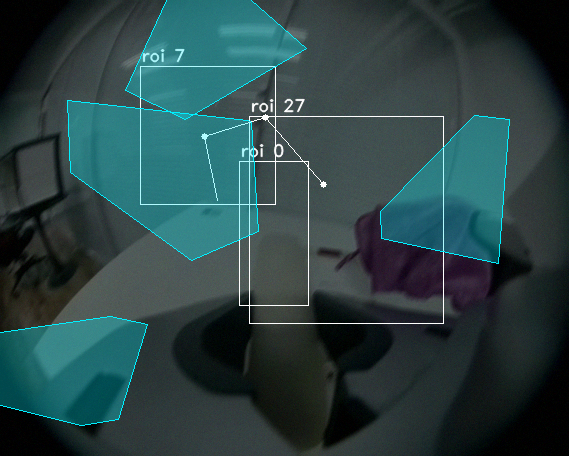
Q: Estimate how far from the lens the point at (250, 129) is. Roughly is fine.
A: 397 mm
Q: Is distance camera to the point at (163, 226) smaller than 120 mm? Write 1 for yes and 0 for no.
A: 0
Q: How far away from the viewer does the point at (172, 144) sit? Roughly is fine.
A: 401 mm
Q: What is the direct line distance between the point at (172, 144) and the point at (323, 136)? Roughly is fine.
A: 599 mm
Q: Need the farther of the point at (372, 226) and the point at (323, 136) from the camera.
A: the point at (323, 136)
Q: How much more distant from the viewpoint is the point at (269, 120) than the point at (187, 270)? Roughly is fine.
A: 214 mm
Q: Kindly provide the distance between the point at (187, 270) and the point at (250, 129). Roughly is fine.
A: 457 mm
